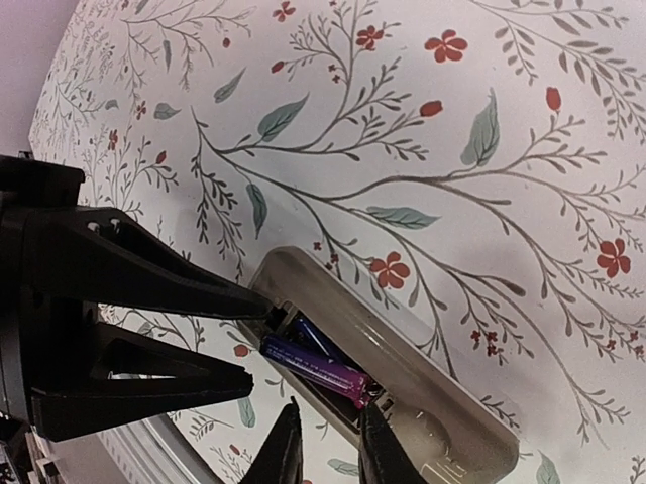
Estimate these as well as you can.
The lateral move that lines the hand up with the purple battery @ [339, 378] is 0.004 m to the right.
Along the tool axis, the purple battery @ [339, 378] sits beyond the tool tip by 0.023 m.
